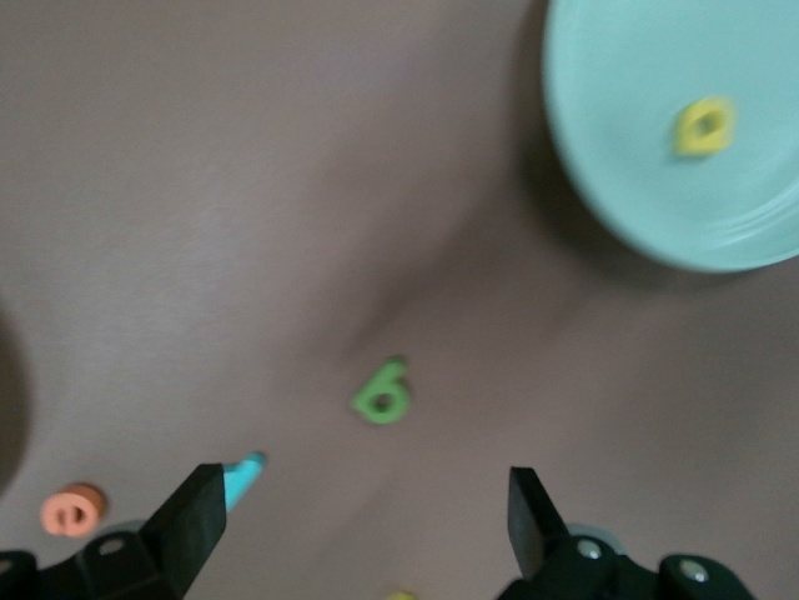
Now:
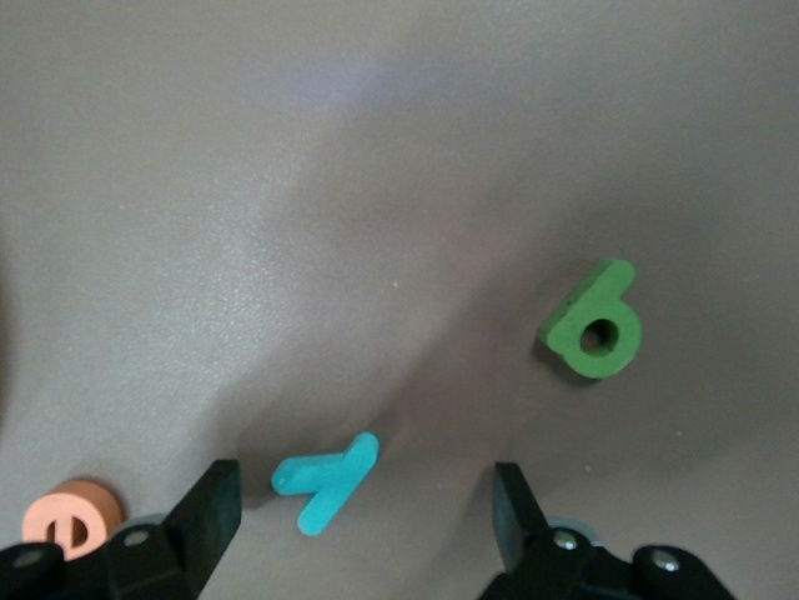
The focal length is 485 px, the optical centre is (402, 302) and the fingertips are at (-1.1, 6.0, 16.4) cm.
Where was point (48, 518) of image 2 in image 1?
[61, 507]
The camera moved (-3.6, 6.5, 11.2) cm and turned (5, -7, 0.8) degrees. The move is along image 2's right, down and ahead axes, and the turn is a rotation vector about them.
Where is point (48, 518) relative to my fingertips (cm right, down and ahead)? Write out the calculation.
Same point in image 1: (61, 507)
Lens distortion: small
Corrected for the turn = (61, 507) rotated by (-5, 7, -0.8) degrees = (135, 546)
Parallax in x = 135 - 48 = 87 px
Pixels from centre = 135 - 402 = -267 px
Depth = (focal length * move right - pixels from centre * move ahead) / parallax = (485 * (-3.6) - (-267) * 11.2) / 87 = (-1746 - (-2990.4)) / 87 = 1244.4 / 87 = 14.3 cm
Right of the camera ~ -10.6 cm
Down from the camera ~ 6.4 cm
From the fingertips = (right, down, depth) - fingertips = (-10.6, 6.4, 14.3) - (-1.1, 6.0, 16.4) = (-9.5, 0.4, -2.1) cm
Between the fingers? no
